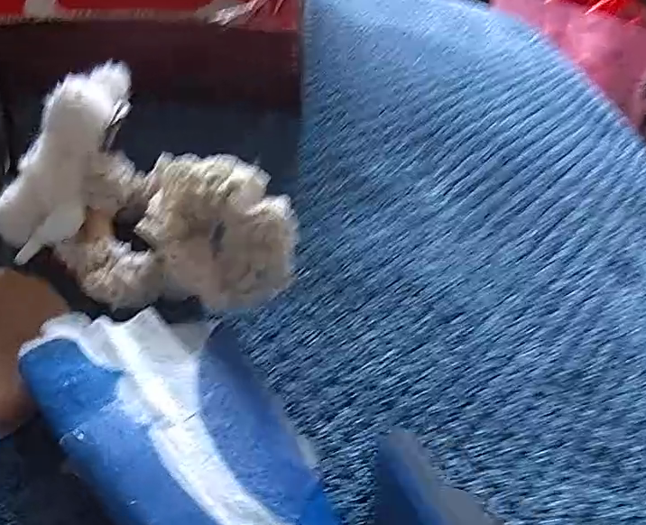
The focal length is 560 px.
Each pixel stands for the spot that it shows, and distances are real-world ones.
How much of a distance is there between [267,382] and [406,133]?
0.470 ft

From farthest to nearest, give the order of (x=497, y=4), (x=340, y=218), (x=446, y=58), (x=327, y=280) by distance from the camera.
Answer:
(x=497, y=4) → (x=446, y=58) → (x=340, y=218) → (x=327, y=280)

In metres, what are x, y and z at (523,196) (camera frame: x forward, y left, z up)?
(0.225, -0.086, 0.028)

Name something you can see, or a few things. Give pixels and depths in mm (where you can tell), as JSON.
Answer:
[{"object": "clear bag", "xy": [188, 479]}, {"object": "beige fluffy scrunchie", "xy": [206, 235], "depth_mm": 139}]

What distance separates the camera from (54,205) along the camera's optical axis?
0.136m

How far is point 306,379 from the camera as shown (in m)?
0.147

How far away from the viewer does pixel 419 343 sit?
0.530 ft

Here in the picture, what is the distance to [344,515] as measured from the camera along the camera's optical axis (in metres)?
0.121

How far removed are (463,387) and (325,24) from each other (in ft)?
0.807

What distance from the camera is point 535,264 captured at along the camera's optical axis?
7.75 inches

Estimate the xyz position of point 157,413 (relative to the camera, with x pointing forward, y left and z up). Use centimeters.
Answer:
(10.7, 3.3, -3.1)

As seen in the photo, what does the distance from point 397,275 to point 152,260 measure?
0.077 meters

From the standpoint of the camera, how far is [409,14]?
1.176 ft

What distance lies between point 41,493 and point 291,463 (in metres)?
0.059

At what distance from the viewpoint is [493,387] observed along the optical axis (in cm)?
15.5

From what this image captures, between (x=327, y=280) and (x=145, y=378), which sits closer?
(x=145, y=378)

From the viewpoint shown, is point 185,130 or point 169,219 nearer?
point 169,219

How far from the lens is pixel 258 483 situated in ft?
0.340
